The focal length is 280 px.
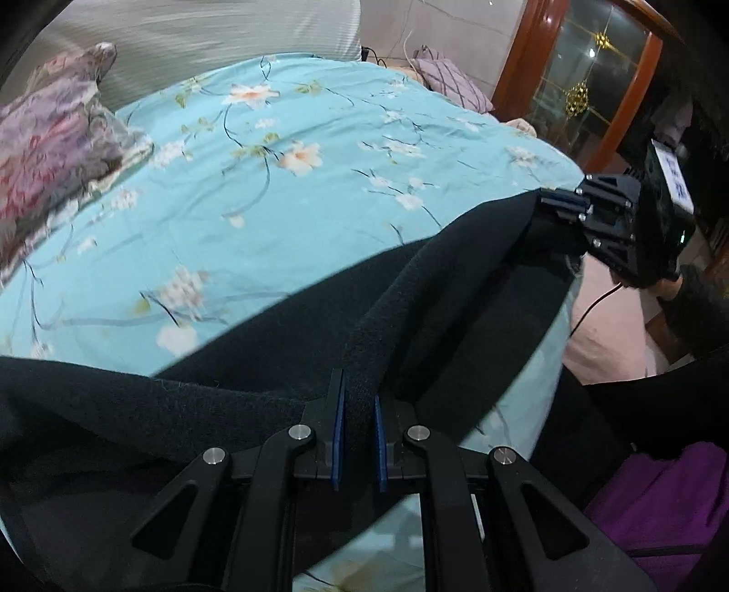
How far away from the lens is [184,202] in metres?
0.246

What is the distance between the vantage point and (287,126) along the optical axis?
0.329 meters

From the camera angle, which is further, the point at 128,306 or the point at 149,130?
the point at 149,130

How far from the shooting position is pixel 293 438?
0.235ft

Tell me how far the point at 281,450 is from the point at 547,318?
24.8 cm

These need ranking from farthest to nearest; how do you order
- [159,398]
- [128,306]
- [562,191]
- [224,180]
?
[224,180]
[562,191]
[128,306]
[159,398]

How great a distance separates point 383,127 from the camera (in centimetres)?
36.8

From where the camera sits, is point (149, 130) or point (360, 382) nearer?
point (360, 382)

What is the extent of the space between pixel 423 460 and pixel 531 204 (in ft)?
0.820

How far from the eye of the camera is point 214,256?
8.73 inches

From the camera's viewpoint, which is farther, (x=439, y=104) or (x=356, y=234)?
(x=439, y=104)

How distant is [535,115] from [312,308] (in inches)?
100.45

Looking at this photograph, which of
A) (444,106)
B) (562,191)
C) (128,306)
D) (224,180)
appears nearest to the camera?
(128,306)

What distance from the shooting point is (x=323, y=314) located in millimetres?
179

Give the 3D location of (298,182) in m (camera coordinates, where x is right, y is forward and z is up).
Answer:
(-0.064, 0.275, 0.132)

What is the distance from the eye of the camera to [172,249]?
0.713ft

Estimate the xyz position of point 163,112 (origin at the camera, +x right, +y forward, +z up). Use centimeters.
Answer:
(-32.7, 30.2, 32.8)

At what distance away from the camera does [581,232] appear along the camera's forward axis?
0.209m

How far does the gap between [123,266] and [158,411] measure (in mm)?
186

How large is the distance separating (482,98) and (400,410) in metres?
1.776

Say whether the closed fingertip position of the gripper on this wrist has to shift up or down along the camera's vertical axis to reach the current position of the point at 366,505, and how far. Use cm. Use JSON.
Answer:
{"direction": "down", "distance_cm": 8.0}

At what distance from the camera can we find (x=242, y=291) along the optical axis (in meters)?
0.211

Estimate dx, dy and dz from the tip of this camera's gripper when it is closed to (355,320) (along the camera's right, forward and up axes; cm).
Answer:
(-0.2, 4.5, 2.7)

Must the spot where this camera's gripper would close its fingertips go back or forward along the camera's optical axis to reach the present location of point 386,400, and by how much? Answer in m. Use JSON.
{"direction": "back", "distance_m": 0.036}

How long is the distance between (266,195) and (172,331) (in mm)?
161

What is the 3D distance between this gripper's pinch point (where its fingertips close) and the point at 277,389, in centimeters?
6.1

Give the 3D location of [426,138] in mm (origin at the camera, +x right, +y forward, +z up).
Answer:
(106, 376, 264)
